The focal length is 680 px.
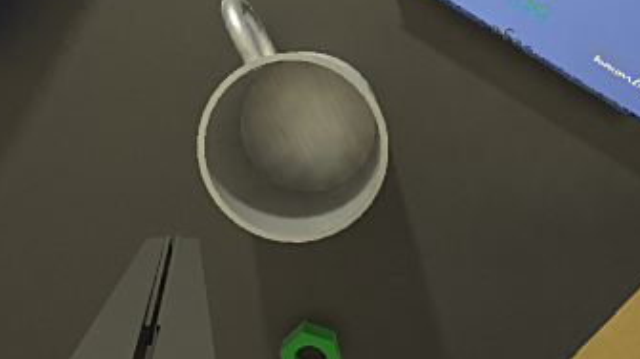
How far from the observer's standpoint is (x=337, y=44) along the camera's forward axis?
38.6cm

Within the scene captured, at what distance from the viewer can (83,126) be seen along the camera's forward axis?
0.403 meters

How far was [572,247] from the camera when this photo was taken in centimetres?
40.1

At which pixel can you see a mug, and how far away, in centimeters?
(289, 138), 39.3 centimeters

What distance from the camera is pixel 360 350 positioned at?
0.419 m

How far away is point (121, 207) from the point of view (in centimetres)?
41.1

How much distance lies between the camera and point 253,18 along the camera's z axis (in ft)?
1.149
